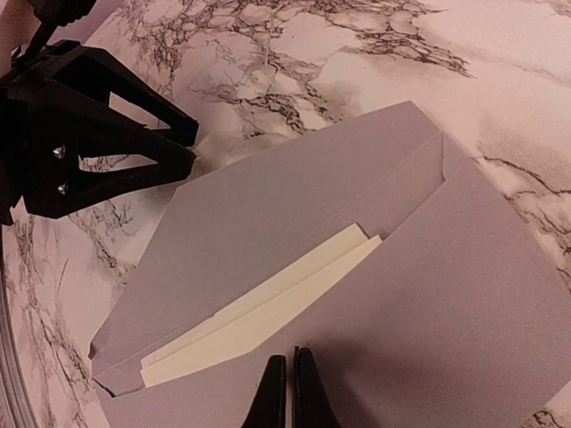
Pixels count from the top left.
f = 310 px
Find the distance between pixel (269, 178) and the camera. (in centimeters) 14.3 cm.
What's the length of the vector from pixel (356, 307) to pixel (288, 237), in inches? 1.6 in.
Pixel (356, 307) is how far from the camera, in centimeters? 10.1 cm.
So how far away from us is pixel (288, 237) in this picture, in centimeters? 12.7 cm.
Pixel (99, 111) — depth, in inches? 4.3 in.
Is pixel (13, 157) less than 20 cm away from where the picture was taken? Yes.
